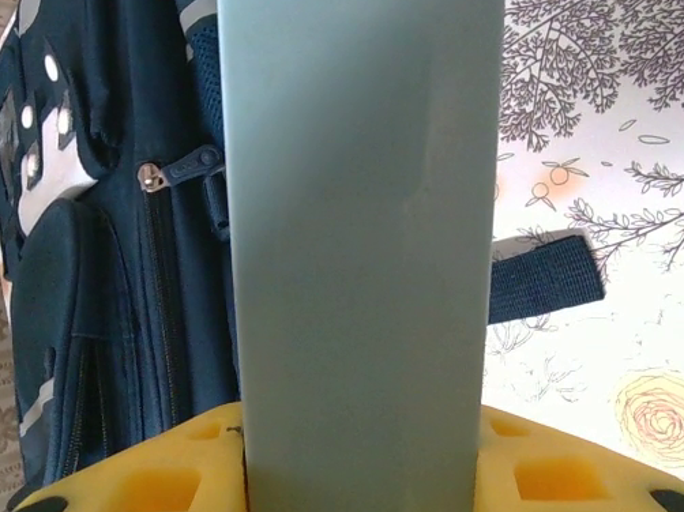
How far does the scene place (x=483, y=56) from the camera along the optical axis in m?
0.060

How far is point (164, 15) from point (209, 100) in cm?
5.4

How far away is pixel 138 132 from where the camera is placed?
0.255 m

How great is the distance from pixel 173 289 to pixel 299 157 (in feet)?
0.675

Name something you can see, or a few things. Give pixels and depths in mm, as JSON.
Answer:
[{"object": "floral tablecloth", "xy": [646, 108], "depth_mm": 171}, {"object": "navy strap", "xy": [545, 278], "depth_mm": 201}]

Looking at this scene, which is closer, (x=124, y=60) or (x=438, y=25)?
(x=438, y=25)

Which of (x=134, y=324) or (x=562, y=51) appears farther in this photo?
(x=134, y=324)

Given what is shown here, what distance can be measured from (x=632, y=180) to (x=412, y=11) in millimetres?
149

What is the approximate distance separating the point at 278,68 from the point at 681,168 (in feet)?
0.519

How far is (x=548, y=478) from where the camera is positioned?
71 mm

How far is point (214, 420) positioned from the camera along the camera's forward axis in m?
0.086

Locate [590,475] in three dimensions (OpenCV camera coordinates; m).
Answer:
(0.031, 0.027, 0.067)

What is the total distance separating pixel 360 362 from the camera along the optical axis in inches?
2.73

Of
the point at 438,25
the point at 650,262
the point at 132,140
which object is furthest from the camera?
the point at 132,140

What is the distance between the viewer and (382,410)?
0.071 metres

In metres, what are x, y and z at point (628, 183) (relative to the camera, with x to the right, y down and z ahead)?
(0.098, -0.025, 0.178)

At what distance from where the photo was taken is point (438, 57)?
6.0cm

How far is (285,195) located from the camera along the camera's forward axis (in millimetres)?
64
